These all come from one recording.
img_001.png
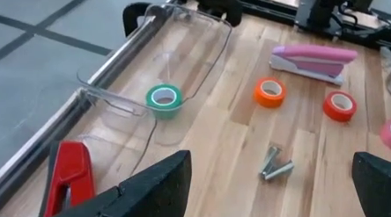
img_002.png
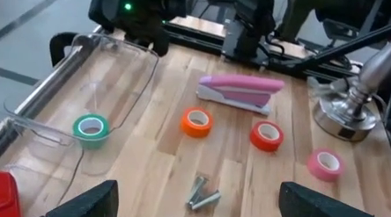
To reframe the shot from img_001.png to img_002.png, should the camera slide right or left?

right

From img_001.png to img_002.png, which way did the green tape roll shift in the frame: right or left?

left

